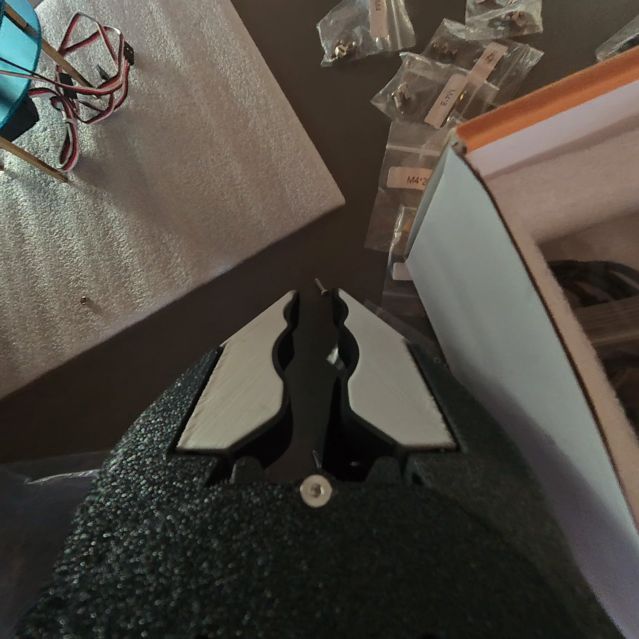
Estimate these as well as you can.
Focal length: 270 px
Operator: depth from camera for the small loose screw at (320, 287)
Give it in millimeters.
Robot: 156 mm
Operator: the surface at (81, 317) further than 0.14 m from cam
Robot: Yes
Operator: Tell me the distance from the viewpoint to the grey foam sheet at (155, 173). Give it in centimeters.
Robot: 18.8 cm
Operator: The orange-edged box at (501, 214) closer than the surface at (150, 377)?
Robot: Yes
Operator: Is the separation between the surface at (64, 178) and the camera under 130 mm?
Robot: No
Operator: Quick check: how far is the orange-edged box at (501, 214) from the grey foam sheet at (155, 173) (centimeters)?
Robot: 21.7 cm
